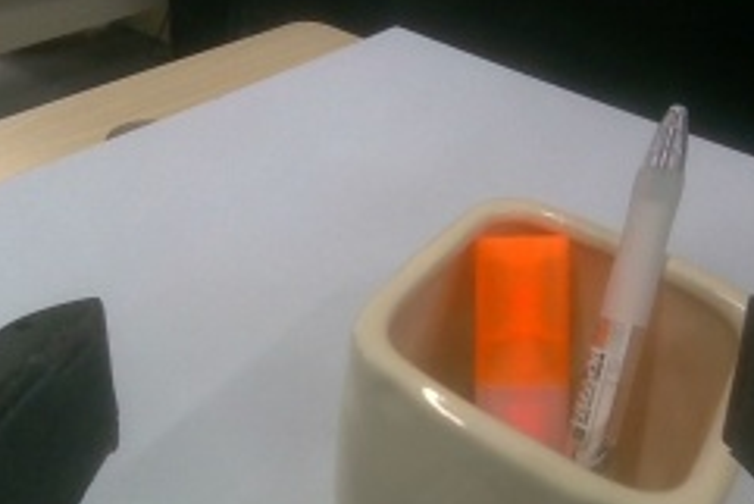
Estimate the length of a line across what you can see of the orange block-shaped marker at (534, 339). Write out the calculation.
Actual span ≈ 2.5 cm
Edge pixels: (473, 339), (570, 339)
Apparent span = 570 - 473 = 97 px
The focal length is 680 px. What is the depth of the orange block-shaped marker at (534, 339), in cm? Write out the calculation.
Depth = focal length * actual span / apparent span = 680 * 2.5 / 97 = 17.5 cm
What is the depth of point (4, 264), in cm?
31.1
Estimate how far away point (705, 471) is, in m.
0.123
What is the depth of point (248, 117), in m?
0.438
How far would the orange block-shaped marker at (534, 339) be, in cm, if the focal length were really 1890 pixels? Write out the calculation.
Depth = focal length * actual span / apparent span = 1890 * 2.5 / 97 = 48.7 cm
